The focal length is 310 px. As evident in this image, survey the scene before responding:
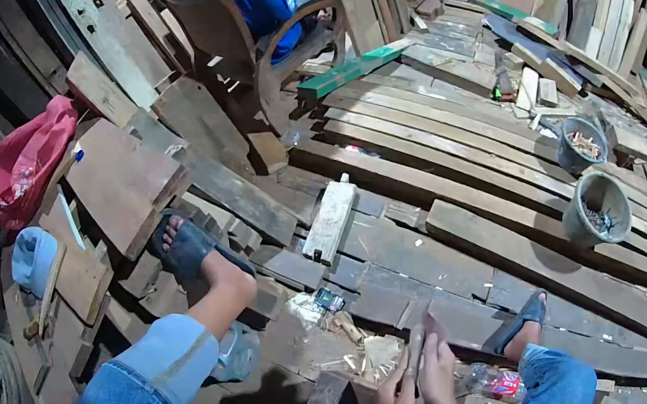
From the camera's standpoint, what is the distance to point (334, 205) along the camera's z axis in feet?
3.910

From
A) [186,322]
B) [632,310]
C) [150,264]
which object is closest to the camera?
[186,322]

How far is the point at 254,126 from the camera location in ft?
4.722

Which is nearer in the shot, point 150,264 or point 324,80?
point 150,264

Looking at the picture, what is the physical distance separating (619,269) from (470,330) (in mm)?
796

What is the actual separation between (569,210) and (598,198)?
0.198m

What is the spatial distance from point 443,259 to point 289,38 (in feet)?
3.402

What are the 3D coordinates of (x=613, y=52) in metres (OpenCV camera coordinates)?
(1.937, -1.111, 1.230)

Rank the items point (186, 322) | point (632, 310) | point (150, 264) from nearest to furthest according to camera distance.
point (186, 322) → point (150, 264) → point (632, 310)

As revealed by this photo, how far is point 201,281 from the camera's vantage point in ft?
2.086

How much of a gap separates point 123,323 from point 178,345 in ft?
1.436

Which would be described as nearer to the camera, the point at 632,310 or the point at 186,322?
the point at 186,322

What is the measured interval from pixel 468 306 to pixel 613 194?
0.733m

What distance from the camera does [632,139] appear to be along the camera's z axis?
0.998 metres

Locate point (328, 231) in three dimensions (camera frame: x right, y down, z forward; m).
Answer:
(0.017, 0.109, 1.135)

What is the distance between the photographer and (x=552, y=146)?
1.119 metres

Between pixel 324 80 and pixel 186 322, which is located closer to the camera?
pixel 186 322

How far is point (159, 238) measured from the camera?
1.960ft

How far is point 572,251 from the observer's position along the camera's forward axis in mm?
907

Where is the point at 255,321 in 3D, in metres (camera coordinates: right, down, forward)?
(-0.256, 0.425, 1.045)

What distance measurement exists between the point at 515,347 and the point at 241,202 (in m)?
0.994

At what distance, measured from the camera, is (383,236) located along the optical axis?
1150 millimetres

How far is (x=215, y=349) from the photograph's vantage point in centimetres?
43.9
